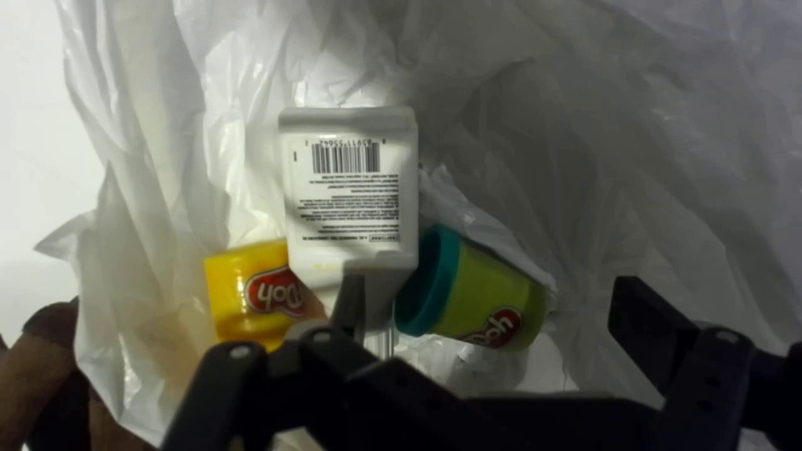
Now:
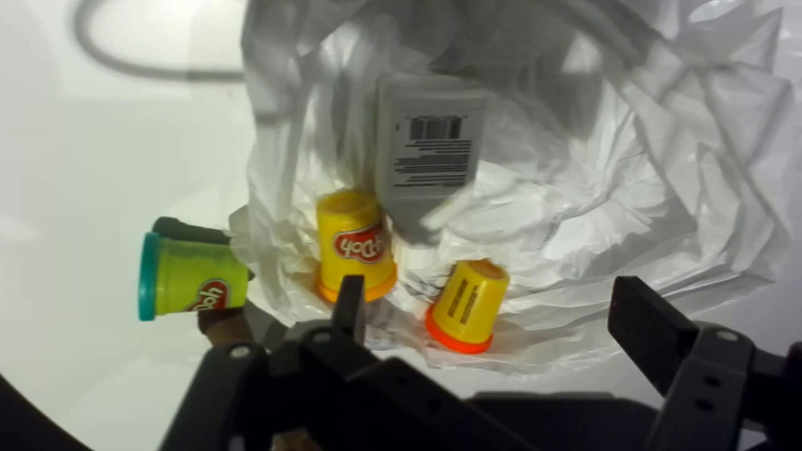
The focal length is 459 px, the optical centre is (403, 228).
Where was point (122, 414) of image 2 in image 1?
out of view
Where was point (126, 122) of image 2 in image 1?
out of view
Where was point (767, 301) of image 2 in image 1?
out of view
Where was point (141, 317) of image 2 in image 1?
out of view
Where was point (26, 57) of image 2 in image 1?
out of view
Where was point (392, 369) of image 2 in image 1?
on the gripper
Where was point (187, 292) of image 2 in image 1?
out of view
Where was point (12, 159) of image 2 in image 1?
out of view
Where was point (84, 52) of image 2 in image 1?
out of view
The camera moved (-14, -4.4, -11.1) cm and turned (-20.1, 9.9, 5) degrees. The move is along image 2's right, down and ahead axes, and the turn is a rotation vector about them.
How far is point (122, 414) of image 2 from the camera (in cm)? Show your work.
Same point in image 1: out of view, so can't triangulate
Estimated depth ≈ 36.8 cm
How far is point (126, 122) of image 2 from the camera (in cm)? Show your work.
Same point in image 1: out of view, so can't triangulate
Estimated depth ≈ 24.2 cm
